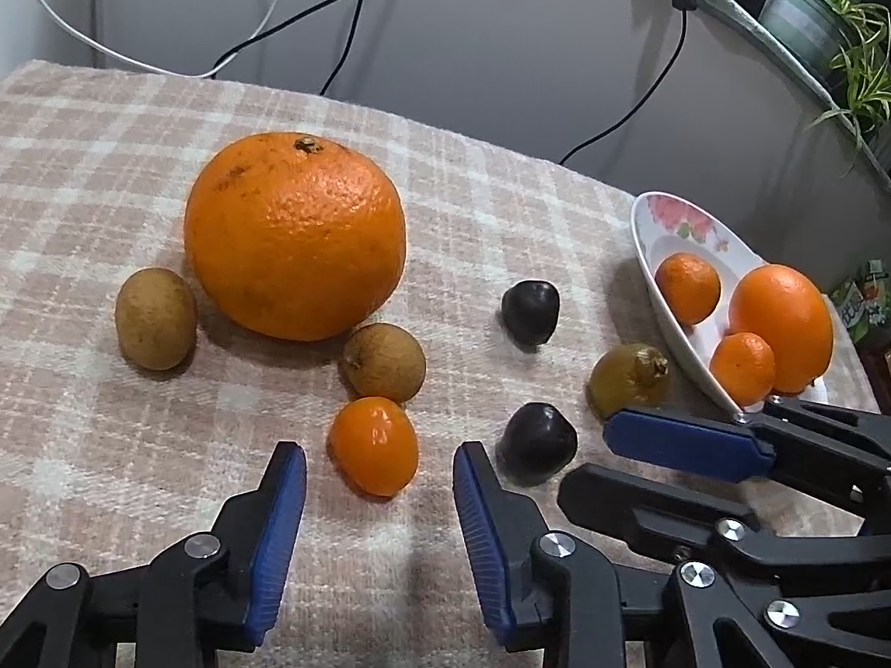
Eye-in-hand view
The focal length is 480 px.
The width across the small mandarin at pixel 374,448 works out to 24 mm.
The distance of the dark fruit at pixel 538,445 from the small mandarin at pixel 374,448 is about 55 mm.
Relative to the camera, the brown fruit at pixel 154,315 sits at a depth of 124 mm.
